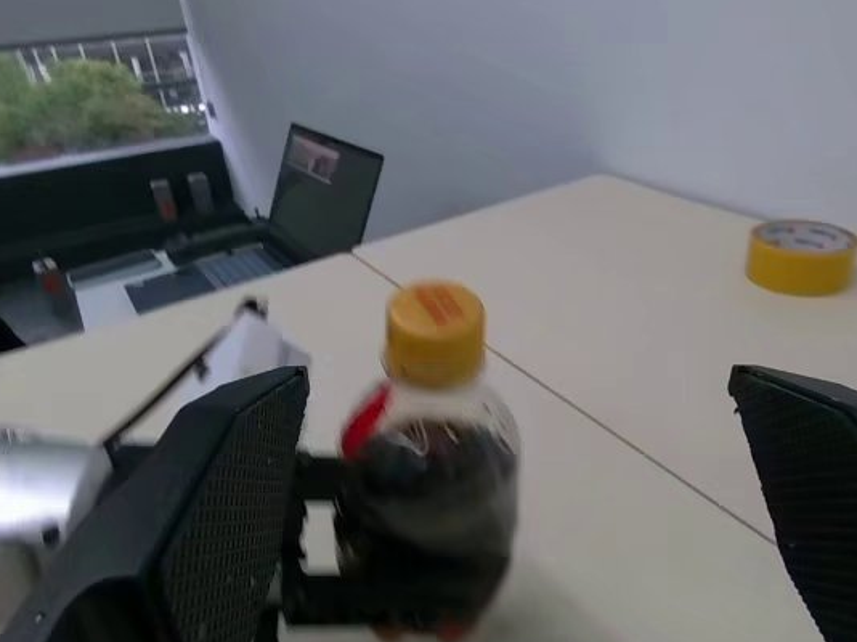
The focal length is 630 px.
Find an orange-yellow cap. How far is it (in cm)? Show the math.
Pixel: (435, 316)
Edges: (434, 281), (434, 387)
Size in pixels = 387 - 281 = 106 px
Actual size ~ 3.4 cm
Distance from the camera = focal length * actual size / size in pixels = 630 * 3.4 / 106 = 20.2 cm
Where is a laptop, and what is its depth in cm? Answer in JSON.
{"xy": [328, 180], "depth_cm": 95.7}
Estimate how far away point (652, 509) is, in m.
0.349
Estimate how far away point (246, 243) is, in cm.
103.1
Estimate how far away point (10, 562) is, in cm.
17.8
